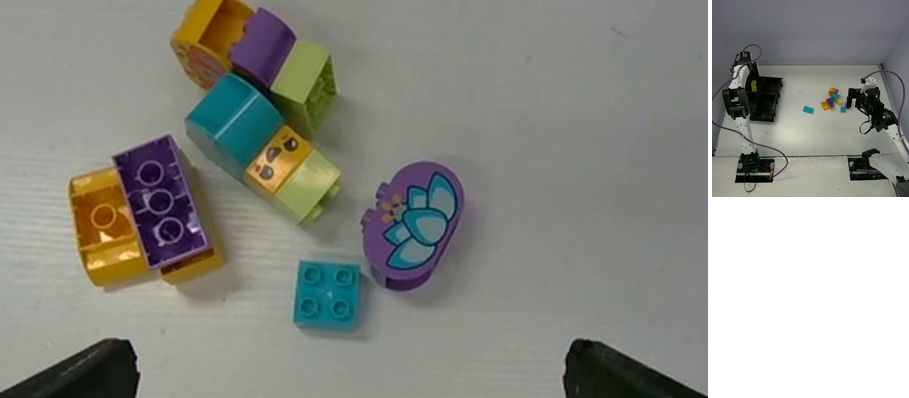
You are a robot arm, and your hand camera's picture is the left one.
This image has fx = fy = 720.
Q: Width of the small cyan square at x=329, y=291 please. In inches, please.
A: Best guess: 1.3 inches.
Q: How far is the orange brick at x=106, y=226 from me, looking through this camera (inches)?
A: Around 14.6 inches.
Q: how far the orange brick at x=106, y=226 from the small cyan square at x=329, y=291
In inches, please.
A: Just about 4.7 inches.
